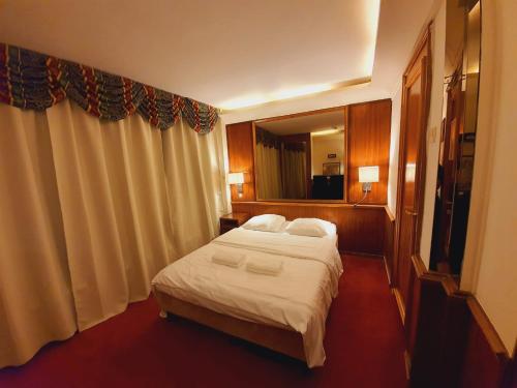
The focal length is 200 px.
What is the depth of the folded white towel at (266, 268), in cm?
166.4
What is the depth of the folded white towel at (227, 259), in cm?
184.8
